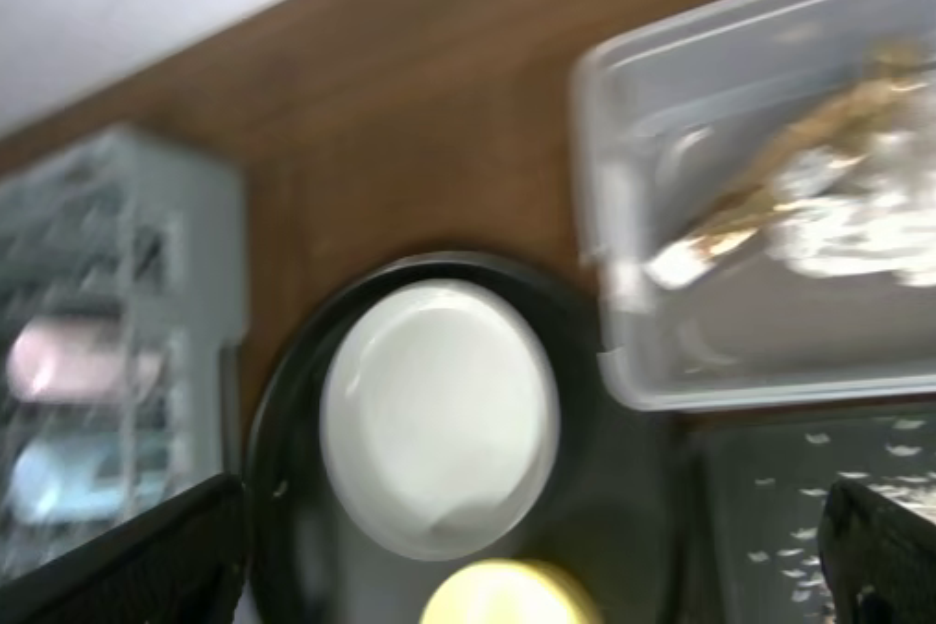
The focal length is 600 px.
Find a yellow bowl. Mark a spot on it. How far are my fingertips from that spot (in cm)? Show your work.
Where the fingertips would meet: pixel (530, 510), depth ≈ 9.5 cm
Yellow bowl: pixel (503, 589), depth ≈ 36.0 cm
Forward = object depth − fingertip depth = 36.0 − 9.5 = 26.5 cm
Right of the fingertips ≈ -1.7 cm
Down from the fingertips ≈ 14.6 cm
Straight-line distance = √(forward² + right² + down²) = √(26.5² + (-1.7)² + 14.6²) = 30.3 cm
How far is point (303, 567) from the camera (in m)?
0.471
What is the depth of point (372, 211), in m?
0.487
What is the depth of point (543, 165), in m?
0.428
